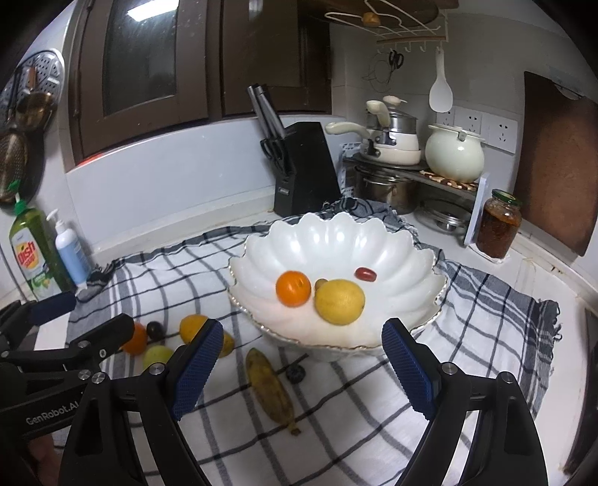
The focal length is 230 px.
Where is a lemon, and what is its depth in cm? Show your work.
Pixel: (339, 301)
Edge pixels: (314, 302), (364, 302)
Size in pixels = 364 - 314 = 50 px
Real size ≈ 6.1 cm
Distance = focal length × real size / size in pixels = 230 × 6.1 / 50 = 28.1 cm
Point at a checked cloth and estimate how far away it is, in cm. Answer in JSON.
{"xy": [362, 431], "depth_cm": 17.2}
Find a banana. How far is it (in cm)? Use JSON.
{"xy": [271, 393], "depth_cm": 19.2}
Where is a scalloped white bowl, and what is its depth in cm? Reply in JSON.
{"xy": [331, 248], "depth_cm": 40.6}
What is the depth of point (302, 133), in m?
0.451
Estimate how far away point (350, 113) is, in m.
0.614
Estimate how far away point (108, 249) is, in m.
0.403
